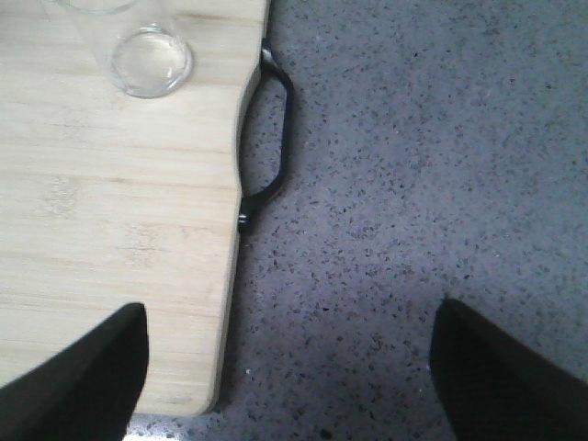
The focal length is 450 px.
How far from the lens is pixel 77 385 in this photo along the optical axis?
81mm

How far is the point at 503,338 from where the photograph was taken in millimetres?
94

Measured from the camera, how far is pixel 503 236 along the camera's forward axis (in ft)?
0.740

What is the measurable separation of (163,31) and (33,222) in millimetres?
108

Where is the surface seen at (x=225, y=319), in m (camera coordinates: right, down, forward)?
(-0.031, 0.047, 0.194)

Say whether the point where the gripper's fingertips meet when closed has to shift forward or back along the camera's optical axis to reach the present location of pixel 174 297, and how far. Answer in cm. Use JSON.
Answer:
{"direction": "forward", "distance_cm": 7.7}

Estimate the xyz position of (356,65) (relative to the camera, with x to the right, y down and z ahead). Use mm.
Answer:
(34, -85, 266)

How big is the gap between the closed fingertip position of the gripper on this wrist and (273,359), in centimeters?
9.3

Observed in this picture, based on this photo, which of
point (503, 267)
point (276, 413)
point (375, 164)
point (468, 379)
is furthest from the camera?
point (375, 164)

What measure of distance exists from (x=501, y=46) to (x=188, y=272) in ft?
0.734

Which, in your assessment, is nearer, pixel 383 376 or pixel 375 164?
pixel 383 376

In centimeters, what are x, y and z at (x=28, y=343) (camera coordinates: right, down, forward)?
(-11.1, 5.5, 18.7)

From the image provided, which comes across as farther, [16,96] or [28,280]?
[16,96]

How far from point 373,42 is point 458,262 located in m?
0.141

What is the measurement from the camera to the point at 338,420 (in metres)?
0.193

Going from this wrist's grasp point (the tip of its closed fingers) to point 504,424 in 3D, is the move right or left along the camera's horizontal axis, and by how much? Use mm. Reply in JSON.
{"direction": "right", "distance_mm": 38}

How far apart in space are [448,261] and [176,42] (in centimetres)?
17.8

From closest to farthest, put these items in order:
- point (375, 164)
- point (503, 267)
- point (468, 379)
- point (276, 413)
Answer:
point (468, 379) < point (276, 413) < point (503, 267) < point (375, 164)

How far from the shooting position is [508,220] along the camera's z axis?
0.751ft

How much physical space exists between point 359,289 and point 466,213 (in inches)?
2.71

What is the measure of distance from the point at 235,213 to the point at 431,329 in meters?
0.105

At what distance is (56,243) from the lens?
0.669ft

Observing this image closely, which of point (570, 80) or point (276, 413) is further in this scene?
point (570, 80)

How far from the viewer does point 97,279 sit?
0.197m

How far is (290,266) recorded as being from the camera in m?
0.219

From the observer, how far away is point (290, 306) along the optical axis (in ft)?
0.694

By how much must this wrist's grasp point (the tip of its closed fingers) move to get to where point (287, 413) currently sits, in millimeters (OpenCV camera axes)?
(-5, 55, 77)
